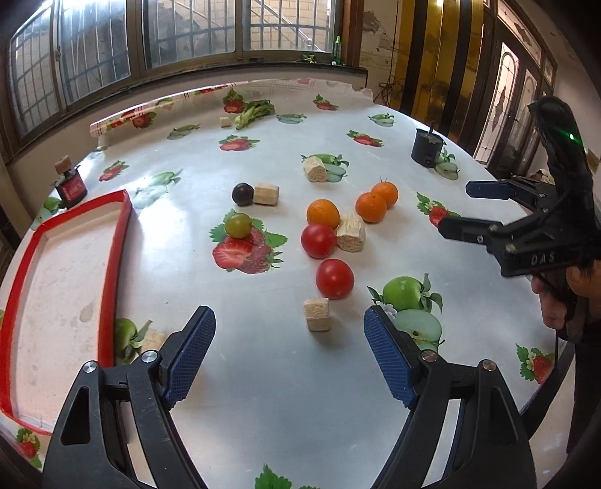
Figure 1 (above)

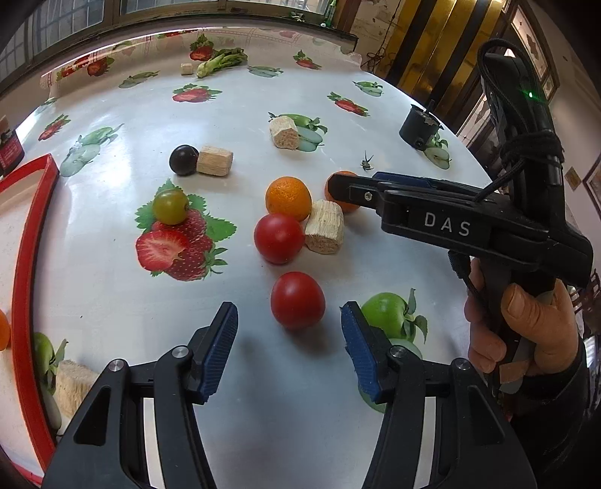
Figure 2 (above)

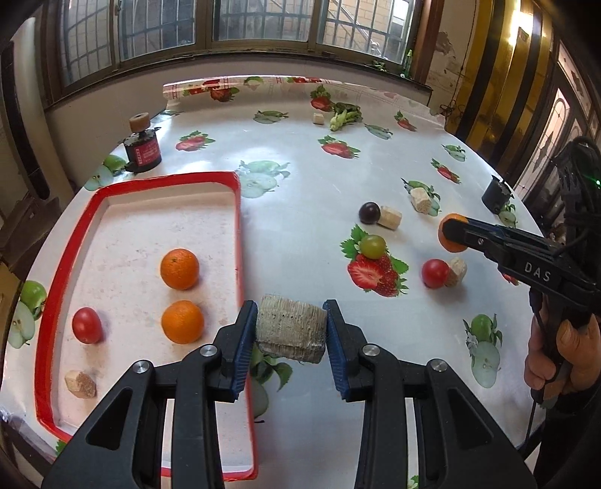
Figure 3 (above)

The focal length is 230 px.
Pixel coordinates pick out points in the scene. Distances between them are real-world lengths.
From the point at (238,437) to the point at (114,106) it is 1.77 metres.
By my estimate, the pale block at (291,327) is 0.10 metres from the camera.
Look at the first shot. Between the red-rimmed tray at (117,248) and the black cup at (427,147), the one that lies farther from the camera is the black cup.
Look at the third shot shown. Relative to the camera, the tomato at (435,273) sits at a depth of 0.21 metres.
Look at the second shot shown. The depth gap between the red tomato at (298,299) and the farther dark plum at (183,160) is 0.05 metres.
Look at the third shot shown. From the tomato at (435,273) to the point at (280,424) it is 0.20 metres.
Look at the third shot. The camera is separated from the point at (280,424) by 0.13 metres.
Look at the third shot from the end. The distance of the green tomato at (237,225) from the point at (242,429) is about 0.18 metres.
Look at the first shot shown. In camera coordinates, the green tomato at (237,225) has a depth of 0.22 metres.
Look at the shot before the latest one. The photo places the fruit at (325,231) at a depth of 0.15 metres.
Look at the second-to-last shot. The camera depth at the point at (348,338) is 0.11 metres.
